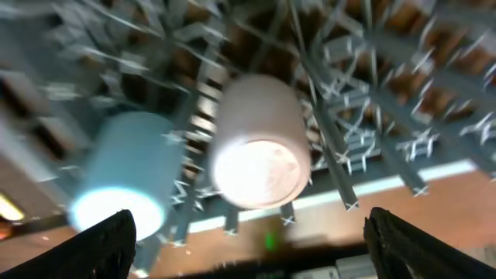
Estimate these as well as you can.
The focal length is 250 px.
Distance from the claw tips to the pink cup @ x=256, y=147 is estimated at 5.0 centimeters.
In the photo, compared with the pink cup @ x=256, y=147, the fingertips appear lower.
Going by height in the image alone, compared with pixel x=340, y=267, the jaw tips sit higher.
